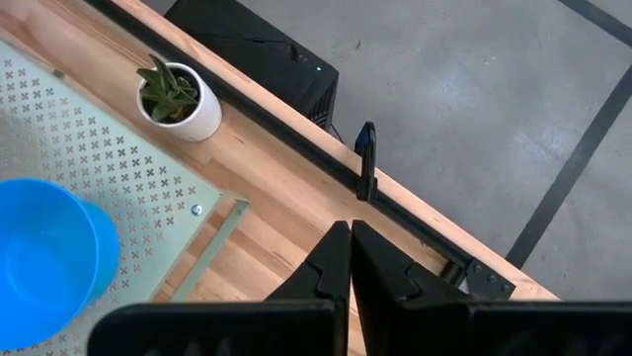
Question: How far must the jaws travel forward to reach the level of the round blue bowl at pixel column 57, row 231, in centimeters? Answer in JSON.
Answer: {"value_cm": 14.2}

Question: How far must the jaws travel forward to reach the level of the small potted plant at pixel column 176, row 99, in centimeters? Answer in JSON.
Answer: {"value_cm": 26.4}

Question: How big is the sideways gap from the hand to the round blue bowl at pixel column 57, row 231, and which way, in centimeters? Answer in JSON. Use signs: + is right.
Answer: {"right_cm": -23.7}

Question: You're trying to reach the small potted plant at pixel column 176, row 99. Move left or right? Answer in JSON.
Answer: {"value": "left"}

